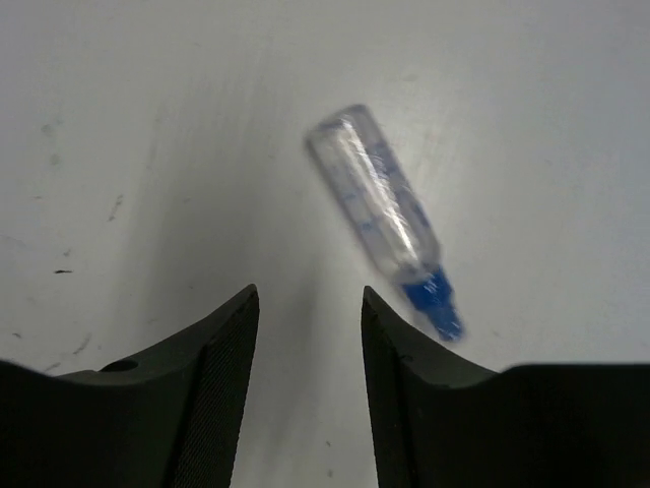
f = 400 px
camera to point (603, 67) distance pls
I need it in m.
It's roughly 0.21 metres from the lens.
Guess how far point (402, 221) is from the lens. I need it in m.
It's about 0.19 metres away.
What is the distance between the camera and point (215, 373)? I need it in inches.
Estimated at 4 inches.
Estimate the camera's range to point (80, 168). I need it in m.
About 0.21 metres from the camera.
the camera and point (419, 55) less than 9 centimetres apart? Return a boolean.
false
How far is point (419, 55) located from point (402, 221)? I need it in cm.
It comes to 9 centimetres.
